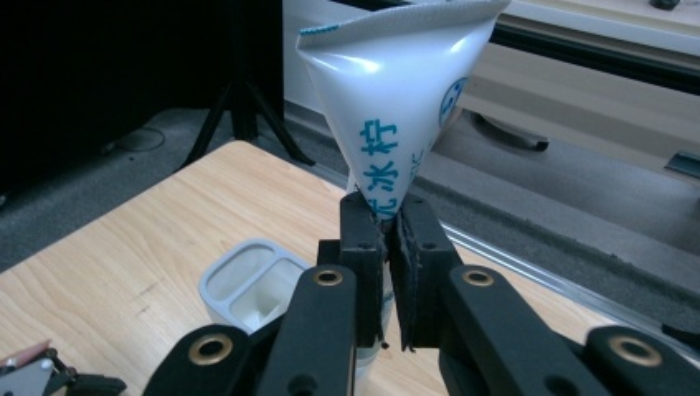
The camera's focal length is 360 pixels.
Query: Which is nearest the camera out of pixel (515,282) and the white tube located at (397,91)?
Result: Should be the white tube located at (397,91).
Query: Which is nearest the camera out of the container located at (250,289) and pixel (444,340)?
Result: Should be pixel (444,340).
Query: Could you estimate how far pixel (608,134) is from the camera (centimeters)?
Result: Somewhere near 116.5 cm.
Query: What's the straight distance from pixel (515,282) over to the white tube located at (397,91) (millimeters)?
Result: I get 443 mm.
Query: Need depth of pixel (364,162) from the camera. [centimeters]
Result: 8.6 cm or so.
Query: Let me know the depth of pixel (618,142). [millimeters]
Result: Close to 1162 mm.
